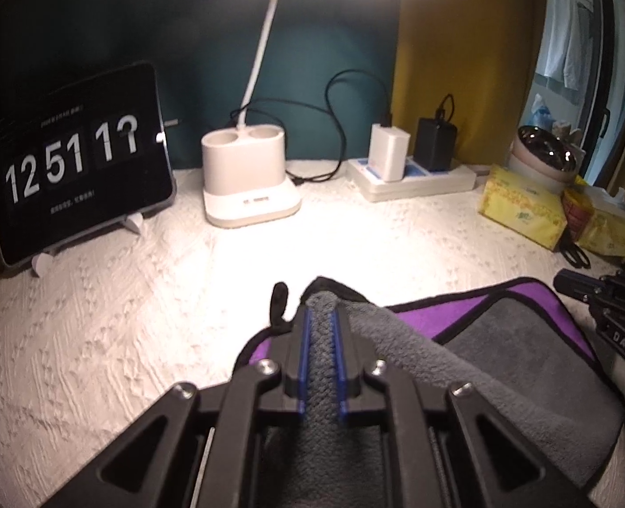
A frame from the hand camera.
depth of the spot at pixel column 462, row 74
0.28 m
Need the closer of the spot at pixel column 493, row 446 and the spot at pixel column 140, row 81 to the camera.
the spot at pixel column 493, row 446
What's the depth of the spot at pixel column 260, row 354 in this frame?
0.16 m
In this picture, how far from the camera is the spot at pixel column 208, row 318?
0.18 m
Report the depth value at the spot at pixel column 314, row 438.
0.10 m
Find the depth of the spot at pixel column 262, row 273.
0.21 m
